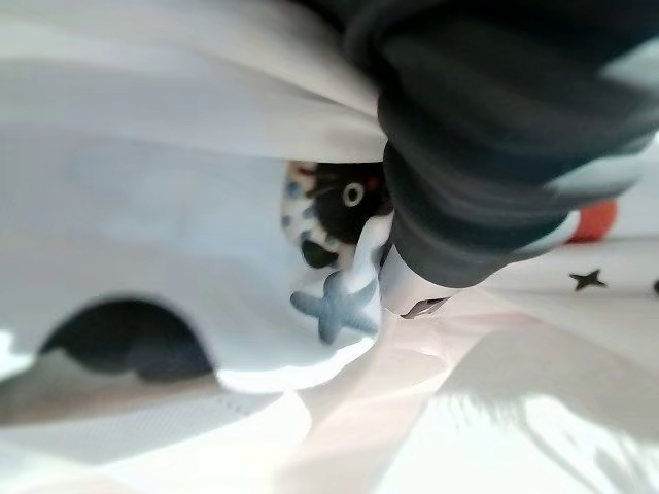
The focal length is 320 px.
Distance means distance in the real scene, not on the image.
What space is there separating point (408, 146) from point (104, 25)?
78 millimetres

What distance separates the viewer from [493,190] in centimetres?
7.4

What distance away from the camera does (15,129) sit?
106mm

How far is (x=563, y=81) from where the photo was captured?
2.16 inches

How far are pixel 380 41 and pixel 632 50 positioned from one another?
0.041 meters

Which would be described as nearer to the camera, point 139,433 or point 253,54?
point 253,54

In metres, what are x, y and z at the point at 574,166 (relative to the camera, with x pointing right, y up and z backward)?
(0.048, 0.021, -0.068)

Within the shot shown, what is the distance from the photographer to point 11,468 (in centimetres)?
17.2

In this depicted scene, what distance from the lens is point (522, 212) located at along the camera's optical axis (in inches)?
3.20

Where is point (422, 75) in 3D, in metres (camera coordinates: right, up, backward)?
(0.016, 0.038, -0.065)

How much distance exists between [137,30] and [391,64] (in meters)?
0.063

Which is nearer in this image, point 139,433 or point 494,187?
point 494,187

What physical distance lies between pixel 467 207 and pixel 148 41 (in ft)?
0.301

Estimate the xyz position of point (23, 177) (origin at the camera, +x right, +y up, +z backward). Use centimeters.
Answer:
(-11.2, 3.2, -11.2)

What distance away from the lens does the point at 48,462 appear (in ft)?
0.583

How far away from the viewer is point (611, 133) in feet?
0.195

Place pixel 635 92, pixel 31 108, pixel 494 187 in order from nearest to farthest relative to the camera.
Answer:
pixel 635 92 < pixel 494 187 < pixel 31 108

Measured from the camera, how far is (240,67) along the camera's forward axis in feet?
0.298

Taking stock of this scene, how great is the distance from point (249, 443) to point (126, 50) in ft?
0.510

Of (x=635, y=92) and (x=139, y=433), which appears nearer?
(x=635, y=92)

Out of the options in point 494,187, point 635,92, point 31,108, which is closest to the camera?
point 635,92

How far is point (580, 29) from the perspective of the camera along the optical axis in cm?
4.8

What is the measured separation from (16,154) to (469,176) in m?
0.144
